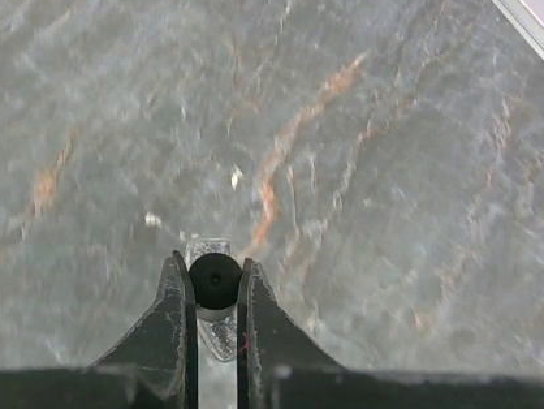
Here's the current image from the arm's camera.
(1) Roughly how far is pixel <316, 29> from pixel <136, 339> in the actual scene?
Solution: around 9.3 inches
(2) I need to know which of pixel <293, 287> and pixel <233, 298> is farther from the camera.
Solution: pixel <293, 287>
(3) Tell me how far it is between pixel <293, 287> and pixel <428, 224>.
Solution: around 3.1 inches
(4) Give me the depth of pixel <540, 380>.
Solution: around 10.3 inches
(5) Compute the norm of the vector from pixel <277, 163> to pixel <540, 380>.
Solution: around 6.6 inches
